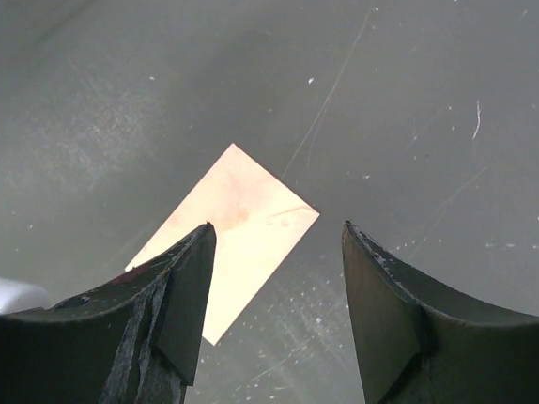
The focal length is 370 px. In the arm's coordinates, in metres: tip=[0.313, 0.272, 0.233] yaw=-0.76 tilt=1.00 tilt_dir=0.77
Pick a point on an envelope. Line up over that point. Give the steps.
Envelope: pixel (260, 220)
Spot straight below the gripper: (266, 230)
Error right in the image ≈ -0.006 m
Error up in the image ≈ 0.011 m
Image right, in the arm's axes = (cos(yaw), sin(yaw)) = (cos(-0.76), sin(-0.76)) = (0.725, -0.689)
Image up, in the arm's axes = (-sin(yaw), cos(yaw)) = (0.689, 0.725)
Move = error right × image right + error up × image up = -0.006 × (0.725, -0.689) + 0.011 × (0.689, 0.725) = (0.003, 0.012) m
New position = tip + move = (0.313, 0.272) + (0.003, 0.012) = (0.316, 0.284) m
Distance to move = √(0.003² + 0.012²) = 0.012 m
Lined up before moving (within 0.02 m)? 0.012 < 0.02, so yes
